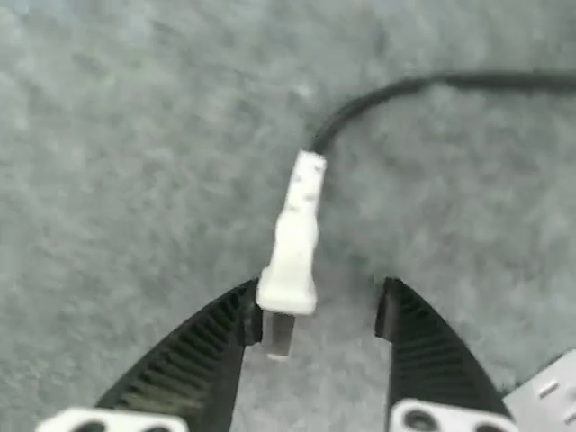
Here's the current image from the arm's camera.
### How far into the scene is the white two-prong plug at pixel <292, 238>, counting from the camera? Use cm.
10.1 cm

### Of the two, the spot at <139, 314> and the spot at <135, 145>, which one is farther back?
The spot at <139, 314>

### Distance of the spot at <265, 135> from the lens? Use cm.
10.5 cm

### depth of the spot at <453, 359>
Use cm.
8.9 cm

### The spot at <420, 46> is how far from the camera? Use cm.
9.8 cm

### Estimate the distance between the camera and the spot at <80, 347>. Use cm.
13.0 cm

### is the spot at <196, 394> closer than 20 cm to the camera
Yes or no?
Yes

